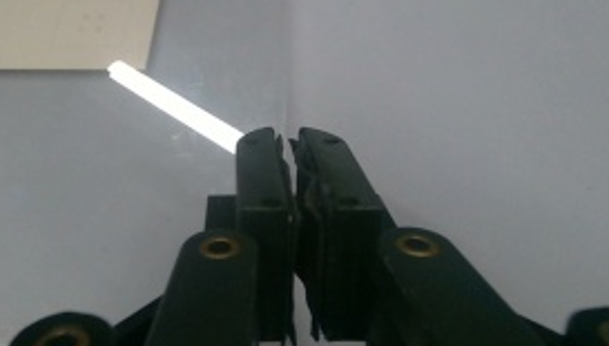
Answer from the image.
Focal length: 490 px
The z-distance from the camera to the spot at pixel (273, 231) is 78 millimeters.
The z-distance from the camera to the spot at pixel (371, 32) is 175 millimeters.
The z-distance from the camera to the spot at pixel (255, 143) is 100 millimeters.
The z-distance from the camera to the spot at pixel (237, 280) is 66 millimeters.
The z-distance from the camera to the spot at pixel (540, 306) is 136 millimeters.
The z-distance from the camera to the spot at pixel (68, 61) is 160 millimeters.
